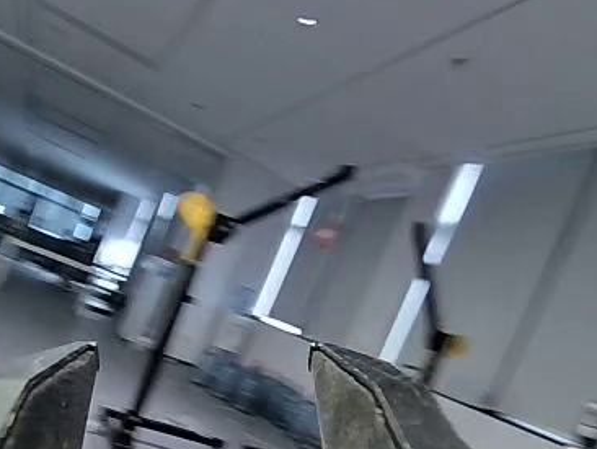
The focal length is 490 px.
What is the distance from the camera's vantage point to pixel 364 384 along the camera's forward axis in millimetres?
77

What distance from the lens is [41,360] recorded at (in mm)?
75

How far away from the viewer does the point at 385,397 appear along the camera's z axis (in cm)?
7.3

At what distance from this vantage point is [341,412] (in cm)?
8.2

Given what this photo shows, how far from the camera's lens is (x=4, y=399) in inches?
2.42
